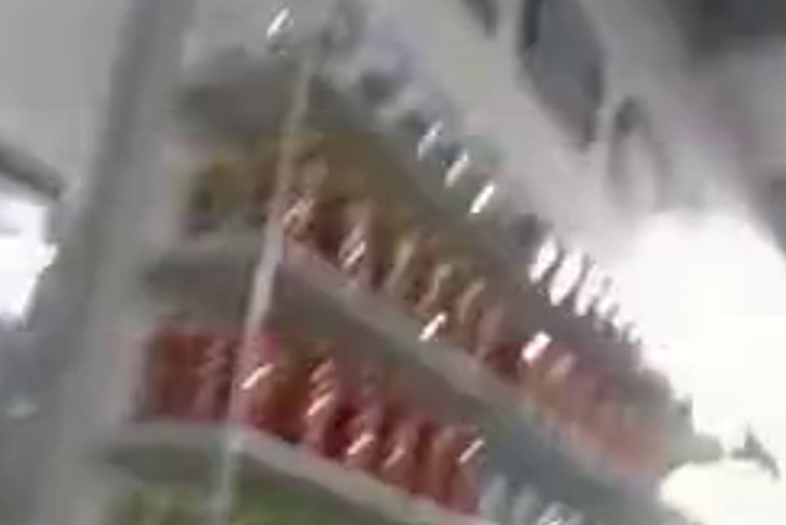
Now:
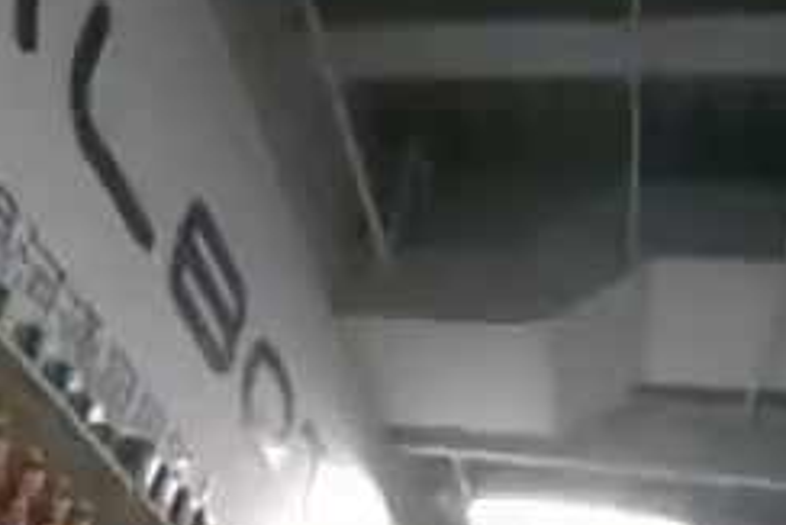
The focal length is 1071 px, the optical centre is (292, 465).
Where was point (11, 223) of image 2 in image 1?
[364, 19]
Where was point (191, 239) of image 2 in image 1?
[535, 5]
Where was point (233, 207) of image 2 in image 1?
out of view
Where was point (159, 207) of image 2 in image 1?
out of view
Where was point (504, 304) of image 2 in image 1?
out of view
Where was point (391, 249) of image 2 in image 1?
out of view
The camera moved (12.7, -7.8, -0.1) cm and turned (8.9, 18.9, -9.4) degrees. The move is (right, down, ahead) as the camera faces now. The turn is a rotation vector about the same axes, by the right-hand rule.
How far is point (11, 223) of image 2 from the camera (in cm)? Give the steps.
Same point in image 1: (364, 19)
Lens distortion: small
Corrected for the turn = (364, 19) rotated by (-8.9, -18.9, 9.4) degrees = (68, 185)
Parallax in x = 68 - 11 = 57 px
Pixels from centre = 68 - 292 = -224 px
Depth = (focal length · move right - pixels from centre · move ahead) / parallax = (1071 · 12.7 - (-224) · (-0.1)) / 57 = (13601.7 - 22.4) / 57 = 13579.3 / 57 = 238.2 cm
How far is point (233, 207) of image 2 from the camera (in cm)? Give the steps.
Same point in image 1: out of view, so can't triangulate
Depth by eye ≈ 356.2 cm
